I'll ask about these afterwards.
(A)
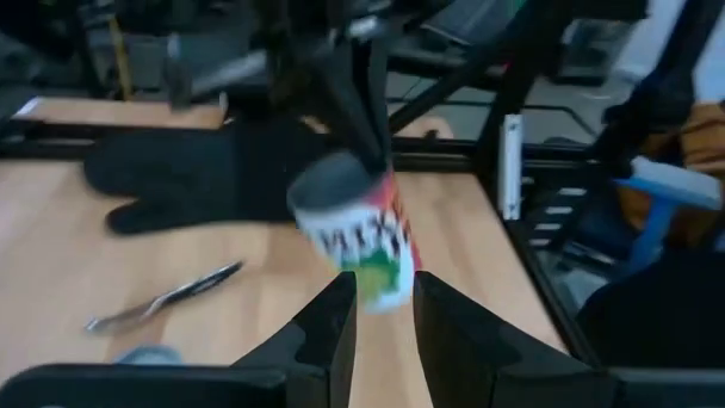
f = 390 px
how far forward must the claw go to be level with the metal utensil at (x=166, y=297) About 9.8 inches, forward only.
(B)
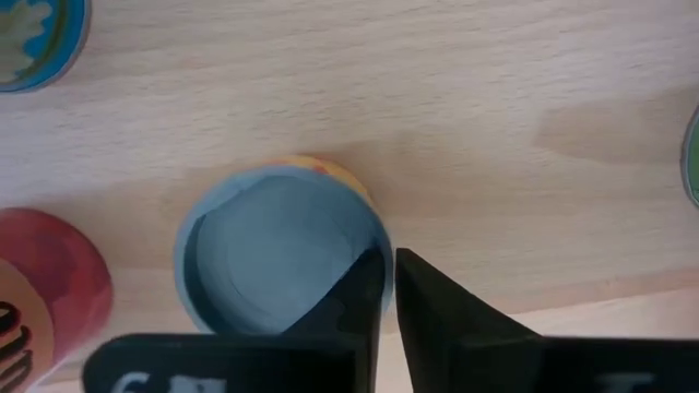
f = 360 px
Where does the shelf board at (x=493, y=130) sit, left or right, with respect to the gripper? The shelf board at (x=493, y=130)? right.
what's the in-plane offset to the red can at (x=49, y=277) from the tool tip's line Needs 4.3 inches left and 0.3 inches down to point at the red can at (x=49, y=277).
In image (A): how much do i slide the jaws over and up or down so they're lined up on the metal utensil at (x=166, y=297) The move is 7.8 inches left and 6.2 inches down.
